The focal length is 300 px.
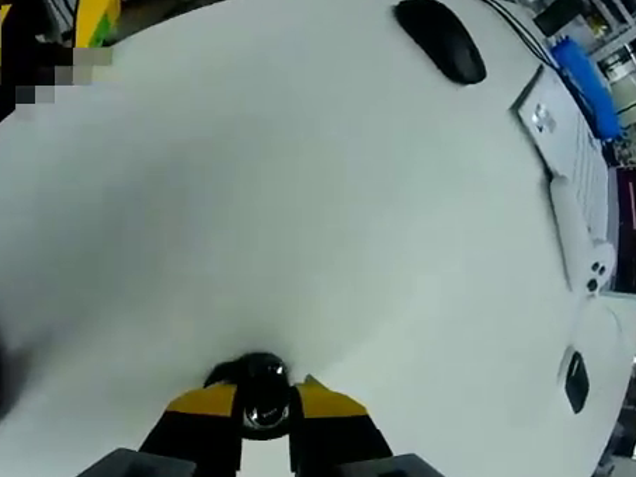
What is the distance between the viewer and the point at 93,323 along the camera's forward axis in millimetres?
98

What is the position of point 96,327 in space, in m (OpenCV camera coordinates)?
(-0.095, 0.039, 0.098)

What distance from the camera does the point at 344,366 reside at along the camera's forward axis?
134 millimetres

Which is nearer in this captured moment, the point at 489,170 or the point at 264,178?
the point at 264,178

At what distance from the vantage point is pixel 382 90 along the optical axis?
0.572 ft

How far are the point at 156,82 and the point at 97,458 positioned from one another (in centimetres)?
19.9

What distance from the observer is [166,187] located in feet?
0.393

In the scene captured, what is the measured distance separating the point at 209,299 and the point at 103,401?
7.3cm

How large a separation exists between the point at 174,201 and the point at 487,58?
34.9 centimetres

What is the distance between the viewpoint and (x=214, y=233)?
12.4 centimetres

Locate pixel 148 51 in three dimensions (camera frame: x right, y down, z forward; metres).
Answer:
(-0.093, -0.112, 0.126)

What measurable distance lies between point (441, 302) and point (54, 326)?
0.664 feet

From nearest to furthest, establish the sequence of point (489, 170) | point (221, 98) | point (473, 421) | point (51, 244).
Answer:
1. point (51, 244)
2. point (221, 98)
3. point (473, 421)
4. point (489, 170)

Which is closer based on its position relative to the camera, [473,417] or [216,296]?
[216,296]

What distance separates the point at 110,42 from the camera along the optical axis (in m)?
0.119

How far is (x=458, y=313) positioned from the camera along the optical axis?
0.164 metres

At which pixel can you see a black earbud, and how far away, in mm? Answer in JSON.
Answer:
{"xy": [263, 403], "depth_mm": 108}

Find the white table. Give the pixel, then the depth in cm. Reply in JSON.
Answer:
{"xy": [295, 201], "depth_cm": 14.0}

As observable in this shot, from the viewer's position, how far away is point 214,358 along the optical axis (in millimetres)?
115
